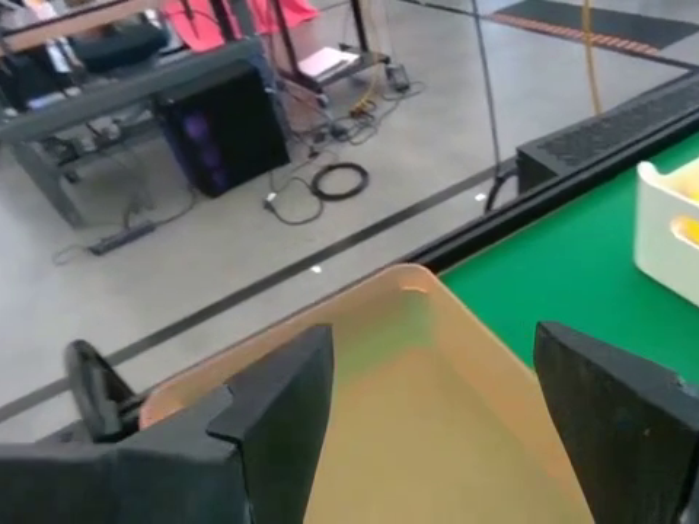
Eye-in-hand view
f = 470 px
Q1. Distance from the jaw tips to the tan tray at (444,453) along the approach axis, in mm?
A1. 129

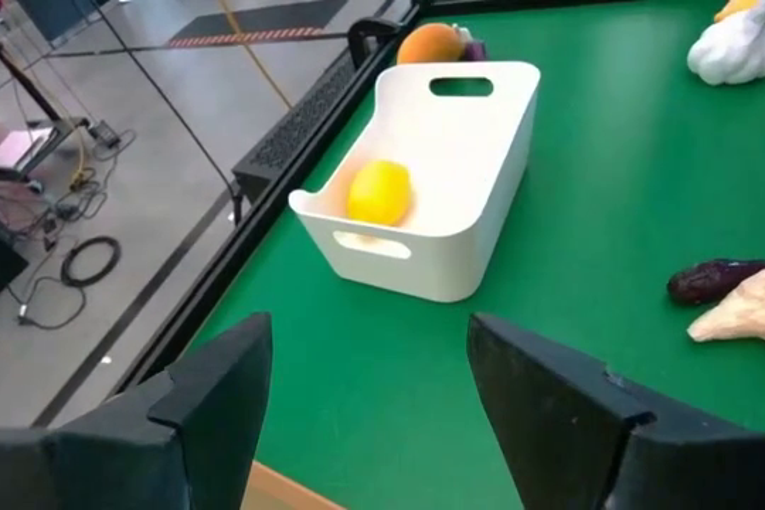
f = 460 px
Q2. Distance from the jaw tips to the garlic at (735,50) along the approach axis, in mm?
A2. 308

